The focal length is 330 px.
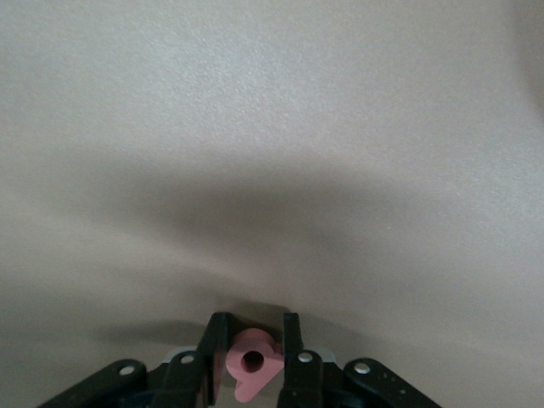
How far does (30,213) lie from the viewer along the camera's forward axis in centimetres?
14.1

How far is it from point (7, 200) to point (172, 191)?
70 millimetres

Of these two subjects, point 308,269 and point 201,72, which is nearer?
point 201,72

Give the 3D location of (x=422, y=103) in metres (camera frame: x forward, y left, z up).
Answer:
(0.140, -0.063, 0.045)

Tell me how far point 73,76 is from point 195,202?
2.75 inches

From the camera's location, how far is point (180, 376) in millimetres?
104

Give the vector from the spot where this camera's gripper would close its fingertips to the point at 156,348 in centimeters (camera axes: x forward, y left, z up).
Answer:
(-0.7, 4.6, -0.5)

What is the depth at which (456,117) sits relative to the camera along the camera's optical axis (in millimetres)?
143

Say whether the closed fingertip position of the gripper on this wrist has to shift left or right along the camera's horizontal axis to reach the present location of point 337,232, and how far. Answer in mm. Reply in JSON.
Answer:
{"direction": "right", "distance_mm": 39}

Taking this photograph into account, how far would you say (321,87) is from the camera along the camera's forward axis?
138mm

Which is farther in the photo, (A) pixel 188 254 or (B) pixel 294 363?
(A) pixel 188 254

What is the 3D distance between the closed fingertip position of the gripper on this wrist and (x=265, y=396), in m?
0.04

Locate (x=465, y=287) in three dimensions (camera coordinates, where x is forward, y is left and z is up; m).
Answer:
(0.160, -0.094, -0.039)

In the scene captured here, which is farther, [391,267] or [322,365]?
[391,267]

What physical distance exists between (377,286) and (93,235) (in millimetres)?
133

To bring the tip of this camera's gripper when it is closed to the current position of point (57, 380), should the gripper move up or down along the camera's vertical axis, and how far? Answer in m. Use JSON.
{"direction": "down", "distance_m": 0.021}

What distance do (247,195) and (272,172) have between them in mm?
15

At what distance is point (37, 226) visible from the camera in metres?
0.14

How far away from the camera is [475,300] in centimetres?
16.2

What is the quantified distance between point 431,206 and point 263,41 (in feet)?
0.34

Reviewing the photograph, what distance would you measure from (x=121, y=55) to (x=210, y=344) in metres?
0.12

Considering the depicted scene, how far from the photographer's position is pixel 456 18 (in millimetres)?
134

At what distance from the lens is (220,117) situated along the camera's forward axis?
138mm

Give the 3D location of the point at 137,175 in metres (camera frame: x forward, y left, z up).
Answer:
(0.141, 0.059, 0.014)

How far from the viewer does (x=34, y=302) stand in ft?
0.49
